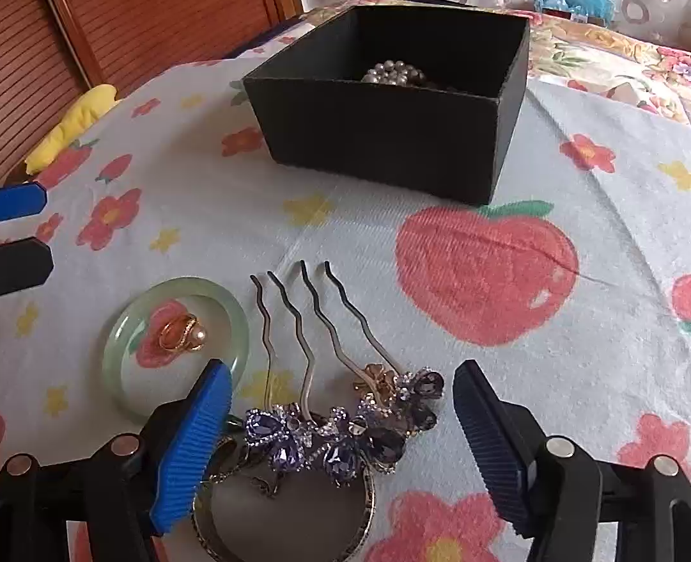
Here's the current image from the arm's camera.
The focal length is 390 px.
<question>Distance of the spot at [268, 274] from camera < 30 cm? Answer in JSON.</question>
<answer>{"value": true}</answer>
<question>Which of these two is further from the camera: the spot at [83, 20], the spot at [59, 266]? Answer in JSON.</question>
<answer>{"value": "spot at [83, 20]"}</answer>
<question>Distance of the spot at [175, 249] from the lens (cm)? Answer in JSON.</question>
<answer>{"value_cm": 19.1}</answer>
